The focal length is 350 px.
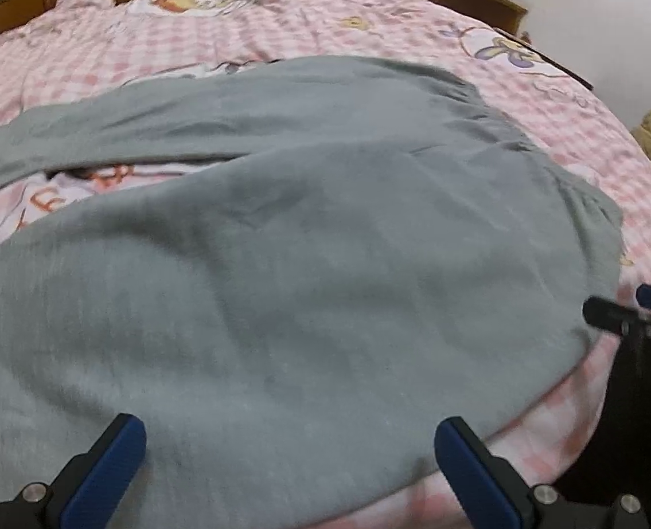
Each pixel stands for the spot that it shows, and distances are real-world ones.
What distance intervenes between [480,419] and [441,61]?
549 mm

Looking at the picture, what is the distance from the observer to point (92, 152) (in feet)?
0.633

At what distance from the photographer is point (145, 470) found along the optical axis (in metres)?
0.098

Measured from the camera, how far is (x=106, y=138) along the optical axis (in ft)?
0.680

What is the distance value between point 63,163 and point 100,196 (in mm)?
78

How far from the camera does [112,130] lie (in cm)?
22.1

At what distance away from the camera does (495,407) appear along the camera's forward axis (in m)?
0.150

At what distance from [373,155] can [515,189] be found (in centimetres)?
13.1

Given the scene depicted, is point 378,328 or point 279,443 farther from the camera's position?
point 378,328

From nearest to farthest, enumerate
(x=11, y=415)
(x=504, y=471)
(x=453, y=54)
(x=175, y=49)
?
(x=504, y=471), (x=11, y=415), (x=175, y=49), (x=453, y=54)

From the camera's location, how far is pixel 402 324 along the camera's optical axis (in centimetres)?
16.2

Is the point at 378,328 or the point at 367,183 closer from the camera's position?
the point at 378,328

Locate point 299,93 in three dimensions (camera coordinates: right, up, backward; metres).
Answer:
(-0.020, 0.154, -0.288)

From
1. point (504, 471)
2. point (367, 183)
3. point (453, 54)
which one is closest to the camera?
point (504, 471)

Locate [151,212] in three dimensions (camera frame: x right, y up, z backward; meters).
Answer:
(-0.080, 0.027, -0.149)

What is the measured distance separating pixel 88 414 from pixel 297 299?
101 mm

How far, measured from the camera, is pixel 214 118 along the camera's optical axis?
8.85 inches

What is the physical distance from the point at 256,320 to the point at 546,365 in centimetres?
16.3

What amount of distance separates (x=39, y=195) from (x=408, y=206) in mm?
223

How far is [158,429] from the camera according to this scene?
108 mm

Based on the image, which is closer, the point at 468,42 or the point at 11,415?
the point at 11,415

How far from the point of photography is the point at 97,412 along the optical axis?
0.345 feet

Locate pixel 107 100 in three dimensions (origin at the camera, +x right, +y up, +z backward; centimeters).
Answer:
(-20.2, 17.0, -26.7)
